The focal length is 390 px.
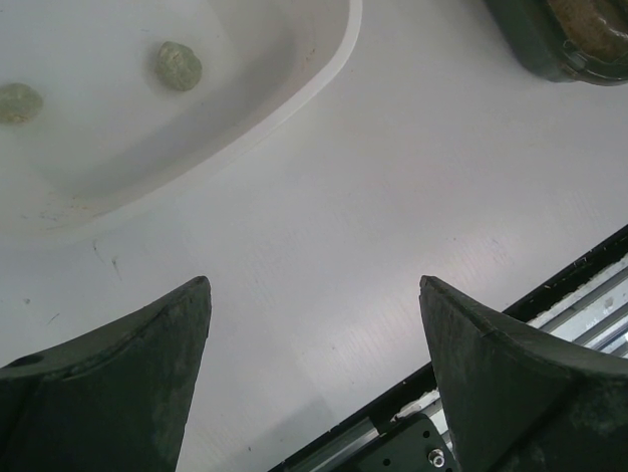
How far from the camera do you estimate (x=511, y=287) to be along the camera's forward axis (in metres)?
0.338

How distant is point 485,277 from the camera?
0.334m

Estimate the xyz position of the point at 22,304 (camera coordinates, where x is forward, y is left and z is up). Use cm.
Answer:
(28.4, 21.2, -5.0)

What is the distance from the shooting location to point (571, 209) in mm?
343

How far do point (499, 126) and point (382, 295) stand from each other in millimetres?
176

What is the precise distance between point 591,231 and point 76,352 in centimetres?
40.3

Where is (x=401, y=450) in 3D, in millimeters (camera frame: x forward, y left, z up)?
(325, -74, -181)

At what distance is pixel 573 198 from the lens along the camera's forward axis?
0.343m

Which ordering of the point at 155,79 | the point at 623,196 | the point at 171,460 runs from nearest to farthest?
1. the point at 171,460
2. the point at 155,79
3. the point at 623,196

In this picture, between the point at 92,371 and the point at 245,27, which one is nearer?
the point at 92,371

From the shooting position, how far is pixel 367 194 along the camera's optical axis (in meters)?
0.316

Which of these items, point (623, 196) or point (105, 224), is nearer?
point (105, 224)

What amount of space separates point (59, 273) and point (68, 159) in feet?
0.275

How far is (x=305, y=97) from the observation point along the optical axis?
0.230 meters

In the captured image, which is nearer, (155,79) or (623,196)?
(155,79)

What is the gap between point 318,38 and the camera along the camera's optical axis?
0.934 feet

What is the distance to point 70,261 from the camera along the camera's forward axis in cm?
28.7

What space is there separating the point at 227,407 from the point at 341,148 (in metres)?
0.224

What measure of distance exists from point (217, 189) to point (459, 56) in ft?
0.746

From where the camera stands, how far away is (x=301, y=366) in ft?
1.033

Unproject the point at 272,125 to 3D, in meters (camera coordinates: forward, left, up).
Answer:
(0.228, 0.024, 0.065)

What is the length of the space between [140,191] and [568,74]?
0.324m

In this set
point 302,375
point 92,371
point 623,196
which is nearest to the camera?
point 92,371
